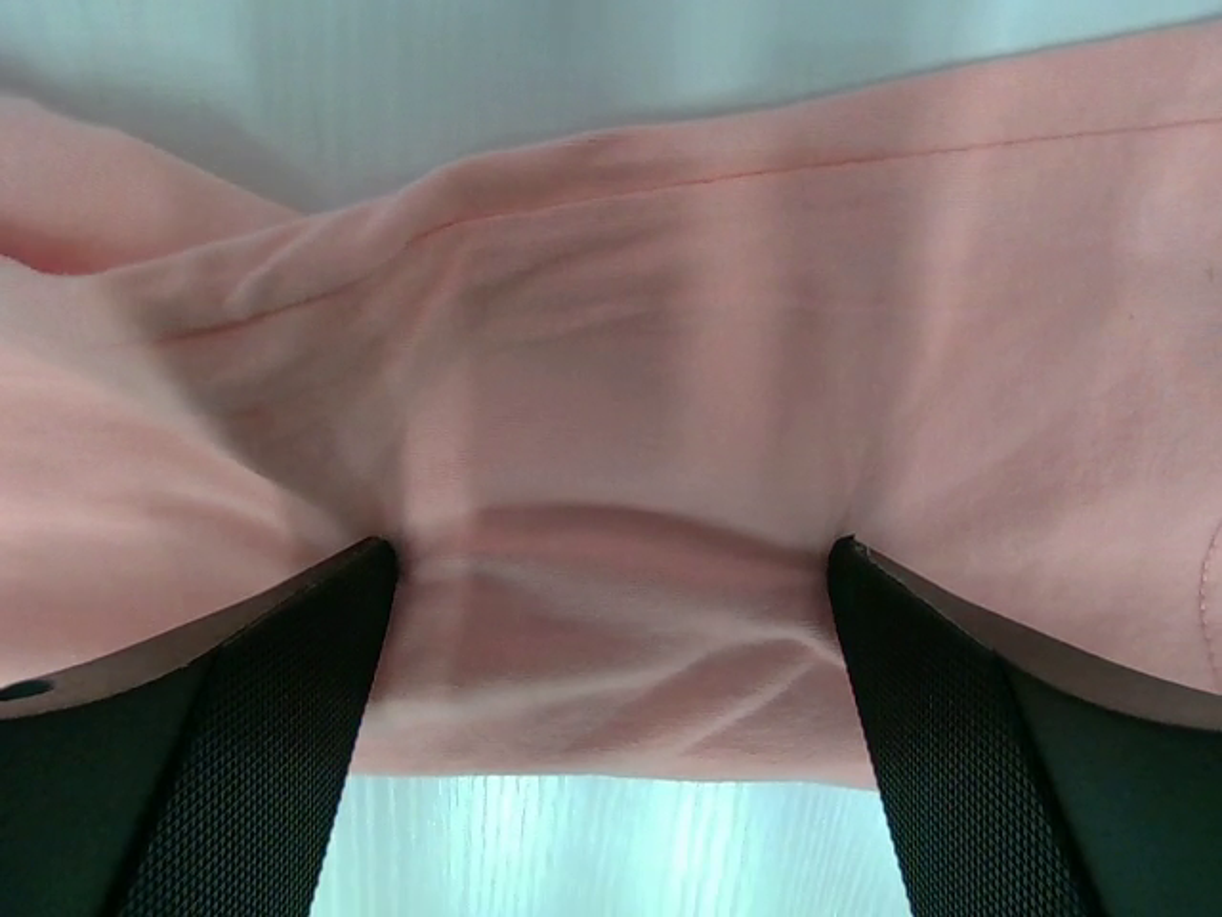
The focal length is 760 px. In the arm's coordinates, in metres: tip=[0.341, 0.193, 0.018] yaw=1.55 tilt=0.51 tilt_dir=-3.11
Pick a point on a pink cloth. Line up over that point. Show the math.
Pink cloth: pixel (621, 367)
Spot straight below the gripper: (608, 546)
Offset right in the picture: about 0.003 m
Offset up in the picture: about 0.036 m
Picture right, in the arm's axes = (cos(yaw), sin(yaw)) = (cos(1.55), sin(1.55)) = (0.021, 1.000)
Picture up, in the arm's axes = (-sin(yaw), cos(yaw)) = (-1.000, 0.021)
Move = offset right * picture right + offset up * picture up = 0.003 * (0.021, 1.000) + 0.036 * (-1.000, 0.021) = (-0.036, 0.004) m
New position = tip + move = (0.341, 0.193) + (-0.036, 0.004) = (0.305, 0.197) m
Distance to move = sqrt((-0.036)^2 + 0.004^2) = 0.036 m
Lined up to begin with (within 0.02 m)? 0.036 >= 0.02, so no
